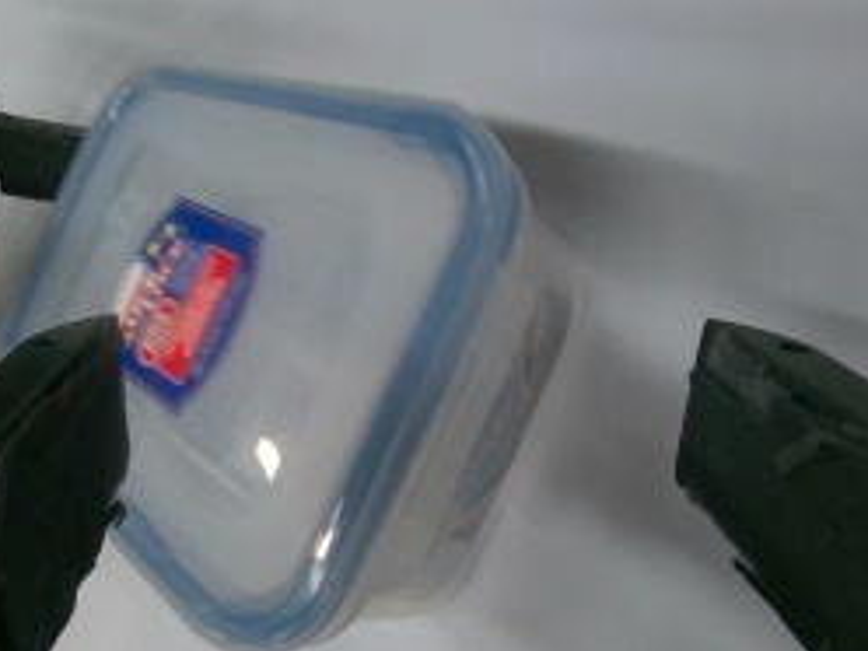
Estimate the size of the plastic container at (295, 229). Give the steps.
Real size ≈ 9.0 cm
Edge pixels: (169, 596), (384, 98)
Size in pixels = √((384 − 169)² + (596 − 98)²) = 542 px
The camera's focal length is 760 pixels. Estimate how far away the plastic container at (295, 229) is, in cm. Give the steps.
Depth = focal length × real size ÷ size in pixels = 760 × 9.0 ÷ 542 = 12.6 cm
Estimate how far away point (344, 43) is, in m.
0.21
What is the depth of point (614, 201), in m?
0.15
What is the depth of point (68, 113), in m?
0.31
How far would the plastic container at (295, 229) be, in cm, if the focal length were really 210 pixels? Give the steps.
Depth = focal length × real size ÷ size in pixels = 210 × 9.0 ÷ 542 = 3.5 cm
